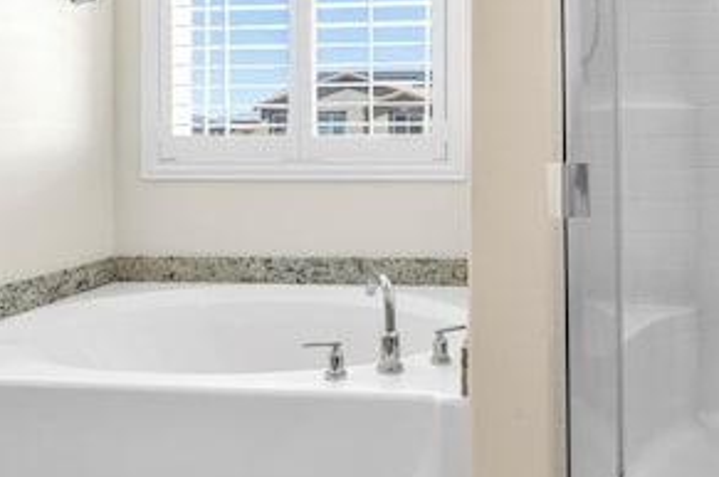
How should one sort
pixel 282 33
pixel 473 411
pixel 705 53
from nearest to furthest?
pixel 473 411 < pixel 705 53 < pixel 282 33

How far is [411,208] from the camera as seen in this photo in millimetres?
2649

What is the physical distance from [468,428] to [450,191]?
1.21 metres

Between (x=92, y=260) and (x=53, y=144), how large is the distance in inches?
17.3

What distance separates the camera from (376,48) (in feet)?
8.55

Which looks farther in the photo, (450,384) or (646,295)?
(646,295)

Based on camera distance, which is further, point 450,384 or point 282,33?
point 282,33

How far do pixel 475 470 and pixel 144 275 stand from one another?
1.78 m

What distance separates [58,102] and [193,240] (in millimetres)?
633

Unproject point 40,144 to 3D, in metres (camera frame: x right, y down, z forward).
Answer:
(-0.96, -0.30, 2.59)

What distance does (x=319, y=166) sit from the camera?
2.71 m

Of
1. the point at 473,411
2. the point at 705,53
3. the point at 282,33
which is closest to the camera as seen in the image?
the point at 473,411

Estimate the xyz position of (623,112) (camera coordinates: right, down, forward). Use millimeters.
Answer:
(752, -355, 2147)

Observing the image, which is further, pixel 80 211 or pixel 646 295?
pixel 80 211

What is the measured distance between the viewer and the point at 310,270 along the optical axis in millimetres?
2750

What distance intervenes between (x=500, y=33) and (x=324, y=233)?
4.79 feet

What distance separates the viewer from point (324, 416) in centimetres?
162

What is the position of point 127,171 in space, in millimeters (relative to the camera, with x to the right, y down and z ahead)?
(-804, -247, 2936)

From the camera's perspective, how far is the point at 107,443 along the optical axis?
1753mm

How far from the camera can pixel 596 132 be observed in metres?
1.39

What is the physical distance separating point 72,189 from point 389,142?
1.04 metres

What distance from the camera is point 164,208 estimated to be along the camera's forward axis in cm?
291

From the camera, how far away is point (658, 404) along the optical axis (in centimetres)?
218
